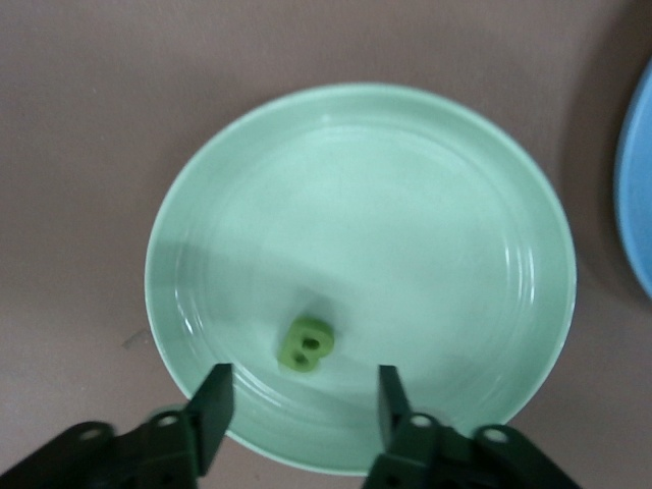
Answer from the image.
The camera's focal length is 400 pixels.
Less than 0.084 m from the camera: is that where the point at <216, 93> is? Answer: No
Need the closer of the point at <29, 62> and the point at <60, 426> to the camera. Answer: The point at <29, 62>
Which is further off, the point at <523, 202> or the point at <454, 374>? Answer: The point at <454, 374>
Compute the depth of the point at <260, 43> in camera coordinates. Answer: 0.173 m
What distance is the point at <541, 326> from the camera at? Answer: 0.187 m
